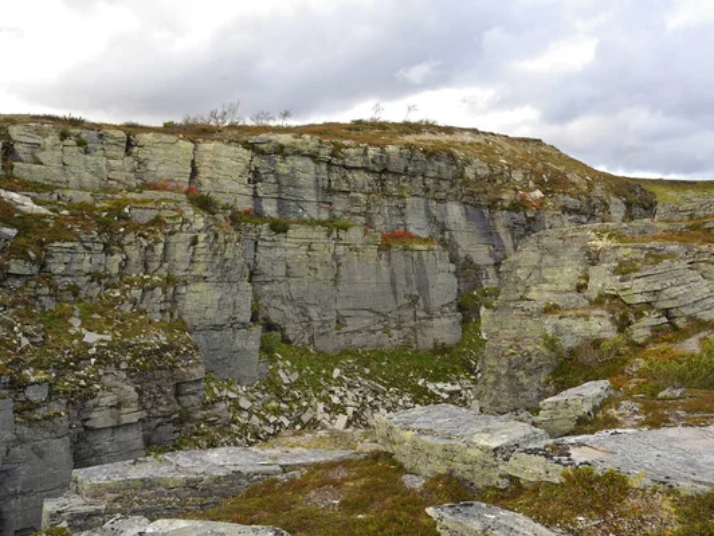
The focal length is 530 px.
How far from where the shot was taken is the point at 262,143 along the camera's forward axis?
114ft

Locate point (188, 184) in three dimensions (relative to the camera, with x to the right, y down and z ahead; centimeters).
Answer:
(-991, -491, 3177)

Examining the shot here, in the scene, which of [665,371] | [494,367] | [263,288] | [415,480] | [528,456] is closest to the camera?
[528,456]

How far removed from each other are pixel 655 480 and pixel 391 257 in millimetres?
27766

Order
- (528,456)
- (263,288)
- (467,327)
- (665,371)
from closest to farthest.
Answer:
1. (528,456)
2. (665,371)
3. (263,288)
4. (467,327)

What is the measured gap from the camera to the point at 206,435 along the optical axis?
22661mm

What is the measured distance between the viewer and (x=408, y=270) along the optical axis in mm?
36277

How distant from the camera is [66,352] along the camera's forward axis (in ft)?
65.8

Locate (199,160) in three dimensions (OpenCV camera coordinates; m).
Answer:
(-9.46, -6.46, 32.36)

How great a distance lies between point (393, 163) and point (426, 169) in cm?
291

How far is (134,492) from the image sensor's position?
47.7ft

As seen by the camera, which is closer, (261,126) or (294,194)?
(294,194)

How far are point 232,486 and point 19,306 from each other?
12.0 metres

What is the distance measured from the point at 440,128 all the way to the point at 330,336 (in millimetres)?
33125

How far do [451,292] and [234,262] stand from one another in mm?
16544

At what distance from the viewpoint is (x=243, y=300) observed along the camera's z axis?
91.9ft

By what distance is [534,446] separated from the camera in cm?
1067

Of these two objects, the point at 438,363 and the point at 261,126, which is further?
the point at 261,126

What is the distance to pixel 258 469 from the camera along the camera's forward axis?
16202 mm

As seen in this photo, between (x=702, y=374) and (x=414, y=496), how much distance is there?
9.51 meters

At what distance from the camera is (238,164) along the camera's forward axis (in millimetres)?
33198

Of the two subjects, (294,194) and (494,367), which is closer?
(494,367)

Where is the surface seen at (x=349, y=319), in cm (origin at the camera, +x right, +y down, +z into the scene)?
(-45, 323, 3382)
